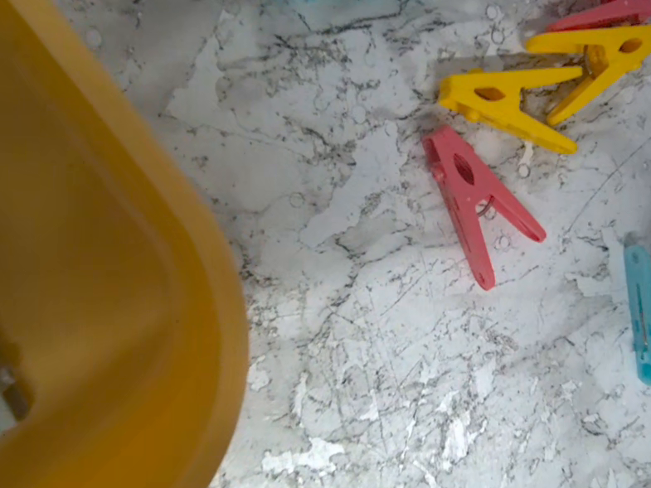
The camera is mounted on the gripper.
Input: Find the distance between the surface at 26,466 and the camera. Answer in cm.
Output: 16.9
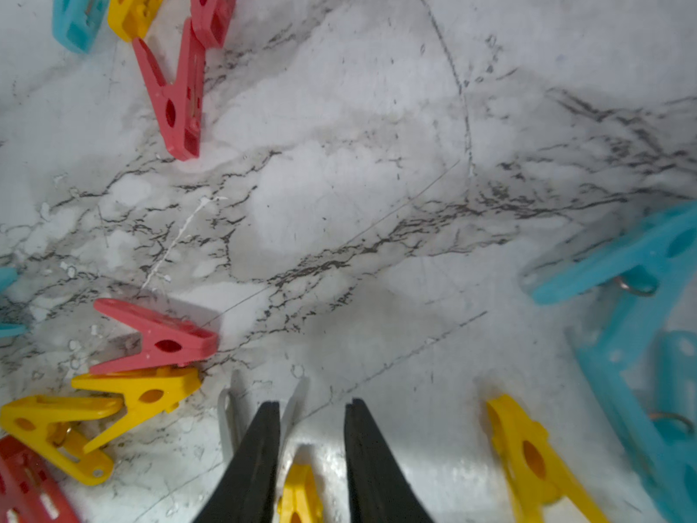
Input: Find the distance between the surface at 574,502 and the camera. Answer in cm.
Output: 10.3
